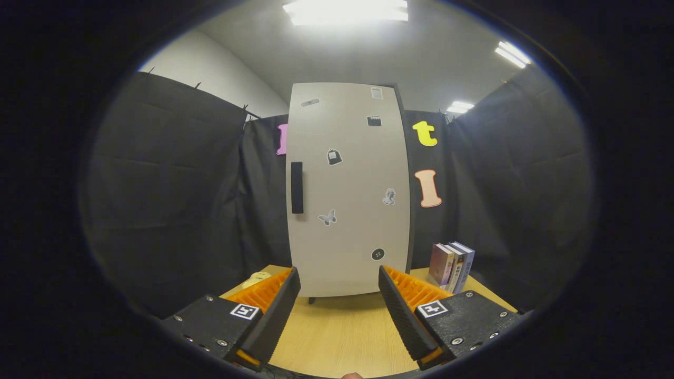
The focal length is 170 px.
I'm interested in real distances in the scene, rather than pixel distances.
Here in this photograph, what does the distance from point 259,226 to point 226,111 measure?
3.198ft

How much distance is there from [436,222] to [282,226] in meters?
0.94

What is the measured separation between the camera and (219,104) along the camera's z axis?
80.5 centimetres

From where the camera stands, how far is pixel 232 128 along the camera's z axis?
3.236 ft

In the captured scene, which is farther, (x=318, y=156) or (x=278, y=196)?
(x=278, y=196)

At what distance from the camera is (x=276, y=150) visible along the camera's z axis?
1.09 m

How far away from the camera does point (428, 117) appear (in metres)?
0.99

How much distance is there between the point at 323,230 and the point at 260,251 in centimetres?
84.3

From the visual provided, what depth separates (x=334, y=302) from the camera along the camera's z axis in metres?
0.55

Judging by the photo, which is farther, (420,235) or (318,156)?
(420,235)

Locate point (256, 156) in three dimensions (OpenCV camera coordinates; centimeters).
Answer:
(-59.2, -32.4, 107.9)

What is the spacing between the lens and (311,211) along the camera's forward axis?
0.40 m

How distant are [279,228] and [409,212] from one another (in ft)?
2.74

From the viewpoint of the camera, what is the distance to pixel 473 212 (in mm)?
788

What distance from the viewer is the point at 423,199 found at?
3.087 ft

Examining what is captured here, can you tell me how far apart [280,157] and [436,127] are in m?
1.10

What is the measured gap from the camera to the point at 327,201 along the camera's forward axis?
0.40 m

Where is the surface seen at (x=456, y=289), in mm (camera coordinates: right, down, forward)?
(448, 411, 456)

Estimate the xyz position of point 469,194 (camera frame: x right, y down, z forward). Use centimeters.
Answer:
(76.9, -1.3, 82.5)

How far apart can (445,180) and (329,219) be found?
88.0 centimetres
